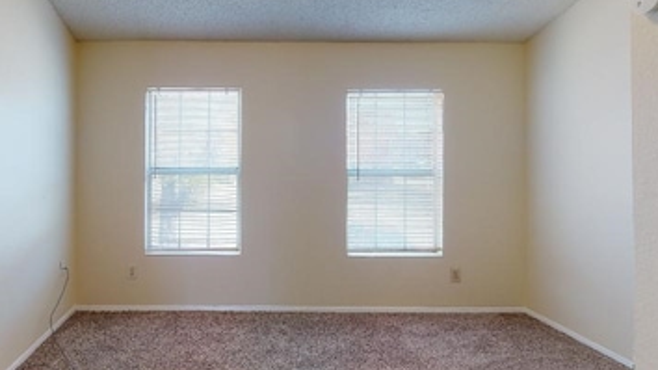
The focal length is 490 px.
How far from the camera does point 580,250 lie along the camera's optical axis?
12.5 ft

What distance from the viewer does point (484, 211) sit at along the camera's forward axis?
15.0 ft

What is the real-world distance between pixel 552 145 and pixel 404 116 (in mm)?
1149

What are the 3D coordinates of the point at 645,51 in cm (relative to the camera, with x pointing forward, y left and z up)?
(112, -61, 27)

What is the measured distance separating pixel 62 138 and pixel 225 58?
5.05 feet

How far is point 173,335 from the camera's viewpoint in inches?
133

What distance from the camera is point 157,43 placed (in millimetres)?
4058

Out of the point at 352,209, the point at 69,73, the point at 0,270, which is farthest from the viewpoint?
the point at 352,209

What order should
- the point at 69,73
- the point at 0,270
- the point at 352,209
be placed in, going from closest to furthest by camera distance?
the point at 0,270, the point at 69,73, the point at 352,209

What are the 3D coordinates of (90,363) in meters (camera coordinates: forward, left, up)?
(2.74, 1.46, -1.09)

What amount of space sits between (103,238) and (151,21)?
1.87 meters

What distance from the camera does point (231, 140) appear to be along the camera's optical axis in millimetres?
4238

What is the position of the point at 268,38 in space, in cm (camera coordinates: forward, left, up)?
(416, 54, 125)

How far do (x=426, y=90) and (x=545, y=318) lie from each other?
2091 millimetres

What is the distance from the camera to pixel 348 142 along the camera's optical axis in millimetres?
4405

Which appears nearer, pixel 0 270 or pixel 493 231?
pixel 0 270

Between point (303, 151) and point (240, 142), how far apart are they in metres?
0.56

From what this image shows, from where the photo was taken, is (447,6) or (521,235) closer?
(447,6)

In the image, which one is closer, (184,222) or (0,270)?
(0,270)

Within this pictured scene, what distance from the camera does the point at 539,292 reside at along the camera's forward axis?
14.3 ft

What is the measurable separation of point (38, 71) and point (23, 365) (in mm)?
1888

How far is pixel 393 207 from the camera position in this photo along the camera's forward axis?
4.52 metres

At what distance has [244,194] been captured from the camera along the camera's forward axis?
421 centimetres
